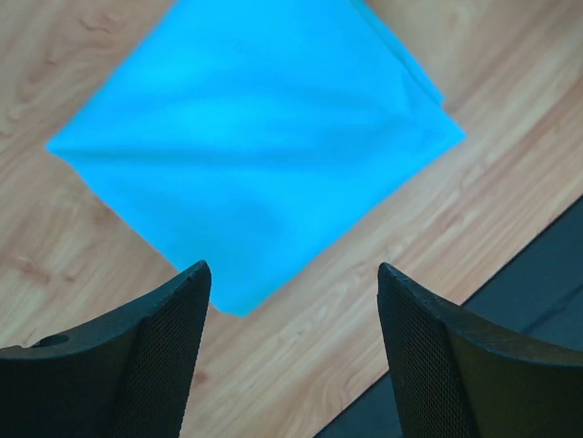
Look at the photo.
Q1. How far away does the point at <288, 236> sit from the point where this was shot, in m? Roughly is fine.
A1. 0.28 m.

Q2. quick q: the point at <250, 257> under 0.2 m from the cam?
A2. Nope.

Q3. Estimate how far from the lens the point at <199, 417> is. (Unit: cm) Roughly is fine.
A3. 34 cm.

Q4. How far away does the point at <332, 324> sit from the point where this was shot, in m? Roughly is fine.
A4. 0.32 m.

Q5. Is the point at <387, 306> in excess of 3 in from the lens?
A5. Yep.

